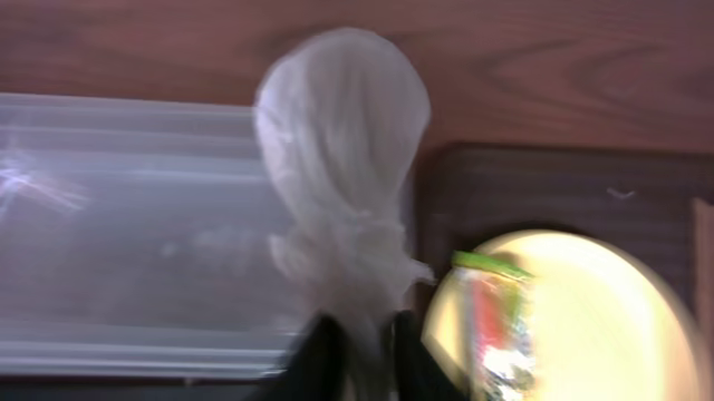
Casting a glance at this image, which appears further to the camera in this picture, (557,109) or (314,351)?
(557,109)

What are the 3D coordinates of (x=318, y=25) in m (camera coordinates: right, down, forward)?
(-0.038, -0.163, 0.334)

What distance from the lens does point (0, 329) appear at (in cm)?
25.2

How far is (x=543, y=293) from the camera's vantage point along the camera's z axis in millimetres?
272

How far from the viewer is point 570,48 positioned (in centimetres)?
33.6

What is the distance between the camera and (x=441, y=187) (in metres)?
0.293

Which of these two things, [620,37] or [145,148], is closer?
[145,148]

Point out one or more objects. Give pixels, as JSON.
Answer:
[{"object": "crumpled translucent white scrap", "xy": [343, 167]}]

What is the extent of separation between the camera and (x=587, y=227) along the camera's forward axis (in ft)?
0.946

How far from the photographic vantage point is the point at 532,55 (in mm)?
333

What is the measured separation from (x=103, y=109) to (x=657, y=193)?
47.0cm

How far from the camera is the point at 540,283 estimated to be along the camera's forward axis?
273mm

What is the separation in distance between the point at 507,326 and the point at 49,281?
1.106 ft

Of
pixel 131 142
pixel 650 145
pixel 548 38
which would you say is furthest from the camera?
pixel 548 38

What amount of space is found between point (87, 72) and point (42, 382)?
0.248 metres

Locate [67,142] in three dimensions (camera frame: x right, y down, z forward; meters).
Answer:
(-0.234, -0.047, 0.287)

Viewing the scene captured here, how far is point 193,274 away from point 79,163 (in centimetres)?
12.9

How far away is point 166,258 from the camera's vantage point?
0.270 metres
